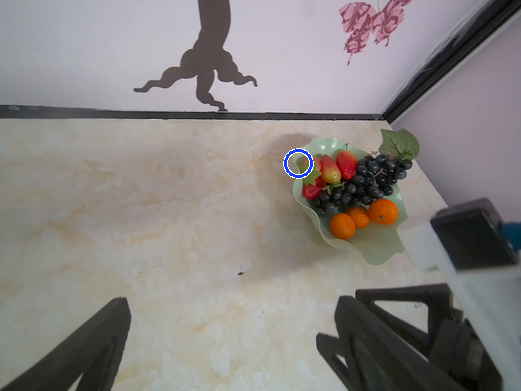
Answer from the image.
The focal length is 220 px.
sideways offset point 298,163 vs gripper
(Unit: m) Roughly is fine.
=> 0.12 metres to the right or so.
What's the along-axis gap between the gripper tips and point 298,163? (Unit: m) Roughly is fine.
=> Estimated 0.30 metres.
